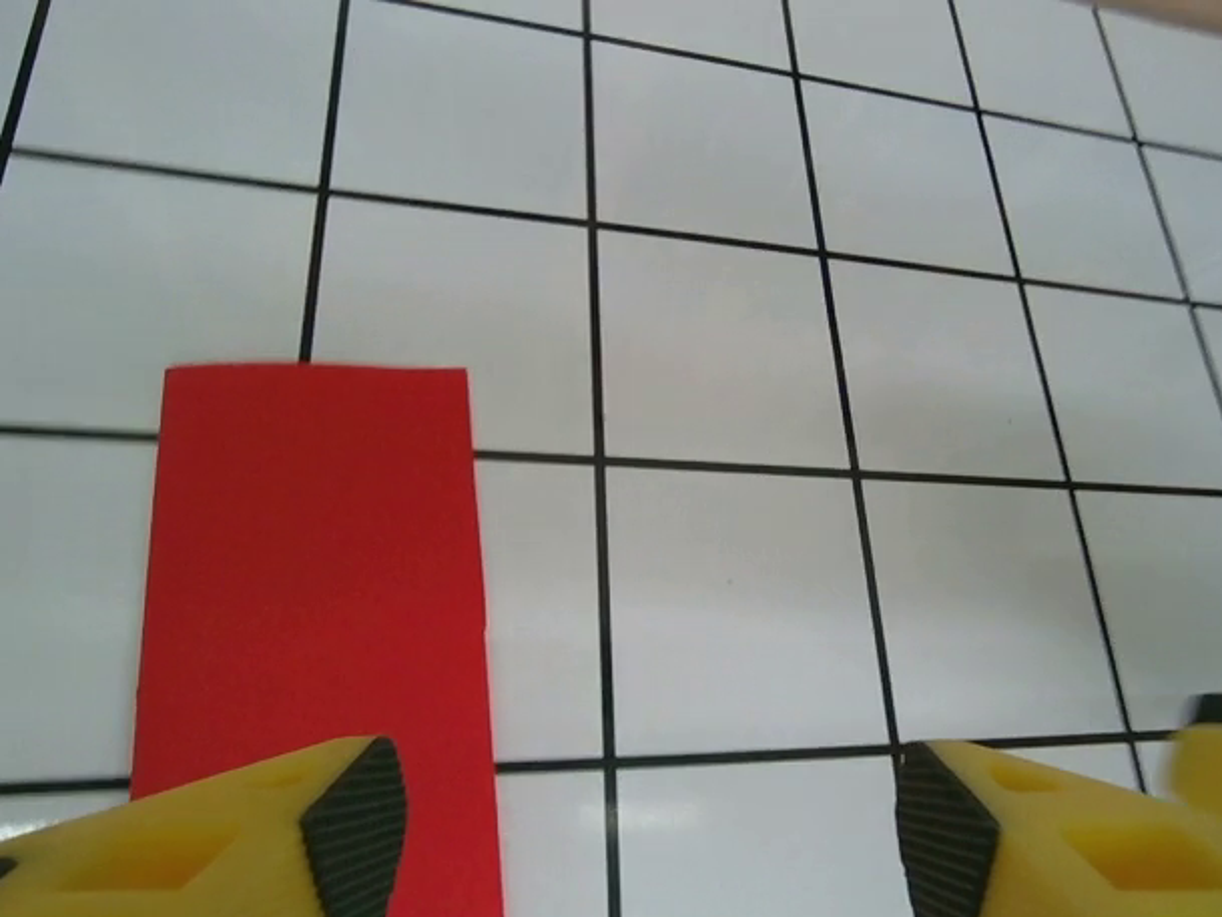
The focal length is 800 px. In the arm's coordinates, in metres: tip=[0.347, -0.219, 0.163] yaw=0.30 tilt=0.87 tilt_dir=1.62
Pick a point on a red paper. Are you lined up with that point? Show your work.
Red paper: at (318, 610)
Where the gripper would land, going straight down: (499, 788)
Gap right in the image ≈ -0.057 m
Gap up in the image ≈ 0.050 m
Image right, in the arm's axes = (cos(yaw), sin(yaw)) = (cos(0.30), sin(0.30)) = (0.955, 0.296)
Image up, in the arm's axes = (-sin(yaw), cos(yaw)) = (-0.296, 0.955)
Move = gap right × image right + gap up × image up = -0.057 × (0.955, 0.296) + 0.050 × (-0.296, 0.955) = (-0.069, 0.031) m
Target = tip + move = (0.347, -0.219) + (-0.069, 0.031) = (0.278, -0.188) m
Distance to move = √((-0.069)² + 0.031²) = 0.076 m
Lined up (within 0.02 m)? 0.076 ≥ 0.02, so no
